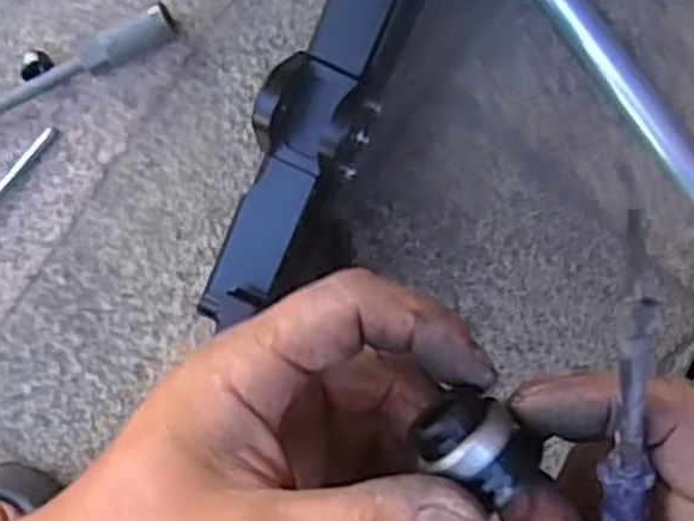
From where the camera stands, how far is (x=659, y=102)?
45.4cm

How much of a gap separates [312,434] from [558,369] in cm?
24.4

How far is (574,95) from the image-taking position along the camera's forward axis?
18.18 inches

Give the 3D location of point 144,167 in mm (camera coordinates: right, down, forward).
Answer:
(-105, -47, 491)

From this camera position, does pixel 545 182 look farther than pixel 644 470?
Yes

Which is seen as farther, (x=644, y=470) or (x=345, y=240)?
(x=345, y=240)

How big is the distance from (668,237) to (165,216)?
0.269 metres

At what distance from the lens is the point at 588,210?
46.5 centimetres

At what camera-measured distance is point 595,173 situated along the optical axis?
464 millimetres

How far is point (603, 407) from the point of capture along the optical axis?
215 millimetres

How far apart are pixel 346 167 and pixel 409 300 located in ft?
0.606

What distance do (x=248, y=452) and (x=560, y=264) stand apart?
0.288 m

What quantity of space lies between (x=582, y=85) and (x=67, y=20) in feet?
0.881

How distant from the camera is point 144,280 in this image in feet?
1.615

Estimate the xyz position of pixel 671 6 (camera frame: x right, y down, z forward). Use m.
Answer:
(0.168, -0.130, 0.458)

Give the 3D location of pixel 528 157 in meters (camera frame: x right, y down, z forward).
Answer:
(0.097, -0.053, 0.467)

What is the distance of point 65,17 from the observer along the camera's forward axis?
1.622 feet

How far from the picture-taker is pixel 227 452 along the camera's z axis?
216 mm

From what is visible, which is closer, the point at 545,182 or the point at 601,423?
the point at 601,423

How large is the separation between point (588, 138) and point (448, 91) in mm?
77

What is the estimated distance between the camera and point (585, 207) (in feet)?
1.526
